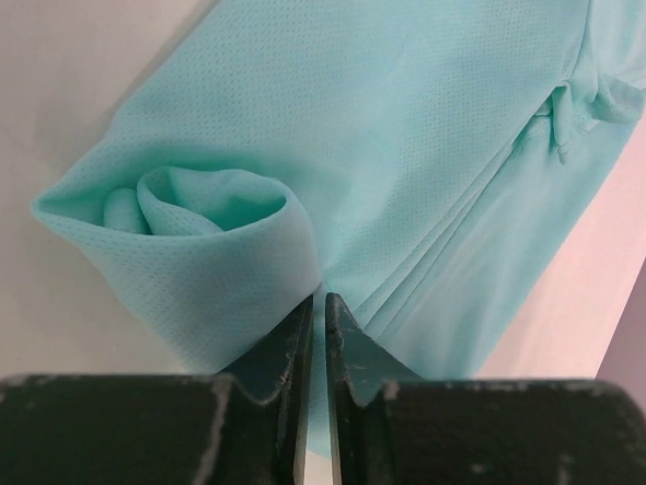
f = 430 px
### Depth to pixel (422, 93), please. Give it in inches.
6.3 inches

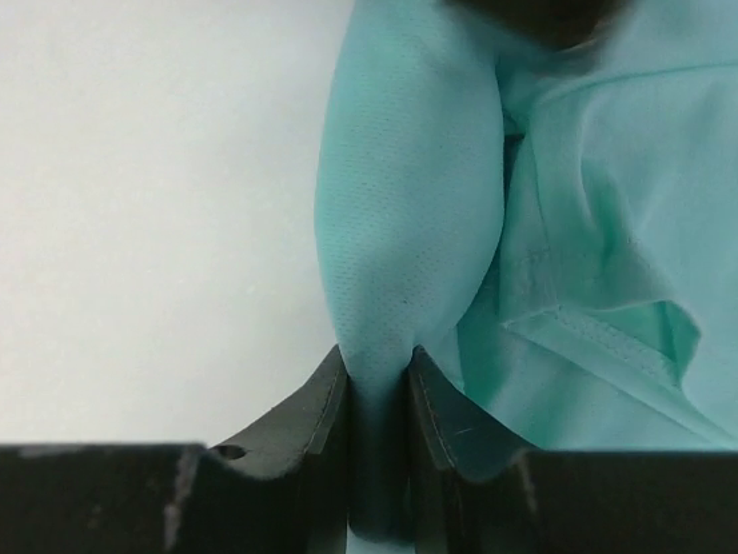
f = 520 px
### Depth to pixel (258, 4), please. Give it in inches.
6.1 inches

